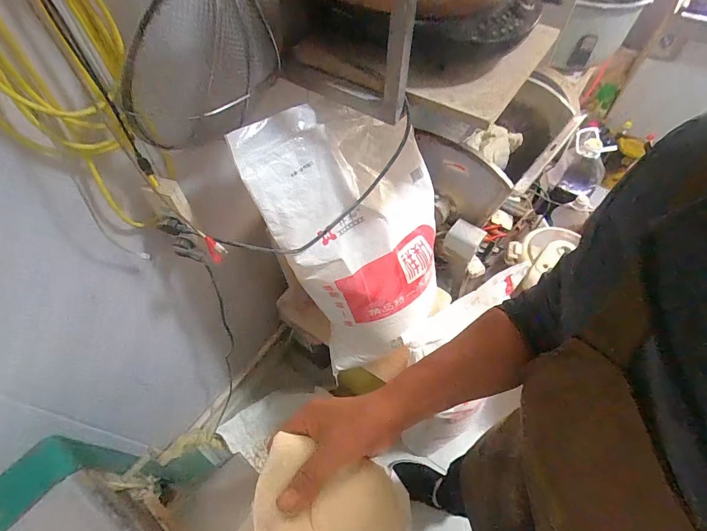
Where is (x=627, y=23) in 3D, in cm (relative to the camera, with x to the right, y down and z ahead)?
(115.6, -101.6, 149.2)

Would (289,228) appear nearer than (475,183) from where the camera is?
Yes

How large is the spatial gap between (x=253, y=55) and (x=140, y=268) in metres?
0.436

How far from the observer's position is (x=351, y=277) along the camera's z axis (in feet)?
2.479

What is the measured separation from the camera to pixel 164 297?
78.8 cm

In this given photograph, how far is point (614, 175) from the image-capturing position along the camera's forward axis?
6.260 feet

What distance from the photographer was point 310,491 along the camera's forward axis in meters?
0.318

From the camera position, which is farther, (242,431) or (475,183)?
(242,431)

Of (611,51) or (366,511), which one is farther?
(611,51)

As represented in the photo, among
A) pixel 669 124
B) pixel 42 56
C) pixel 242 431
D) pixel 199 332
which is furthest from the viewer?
pixel 669 124

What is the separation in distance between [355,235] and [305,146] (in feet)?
0.665

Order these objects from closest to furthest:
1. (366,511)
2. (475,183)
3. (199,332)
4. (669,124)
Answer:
(366,511)
(199,332)
(475,183)
(669,124)

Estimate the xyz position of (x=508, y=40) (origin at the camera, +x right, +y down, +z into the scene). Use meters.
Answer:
(0.242, -0.352, 0.554)

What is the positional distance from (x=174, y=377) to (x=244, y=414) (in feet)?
1.097

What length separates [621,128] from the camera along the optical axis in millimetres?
2006

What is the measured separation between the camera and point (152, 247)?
635mm

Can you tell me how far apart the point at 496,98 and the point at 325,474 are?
0.601 metres

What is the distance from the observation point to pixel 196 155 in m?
0.648

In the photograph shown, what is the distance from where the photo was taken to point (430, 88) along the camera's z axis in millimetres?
578

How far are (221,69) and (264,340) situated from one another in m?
0.786

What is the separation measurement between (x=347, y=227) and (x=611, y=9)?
1.583 m

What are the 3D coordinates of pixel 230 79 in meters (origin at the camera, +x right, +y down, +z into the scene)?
(-0.182, -0.275, 0.523)

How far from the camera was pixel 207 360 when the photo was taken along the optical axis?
1037 mm
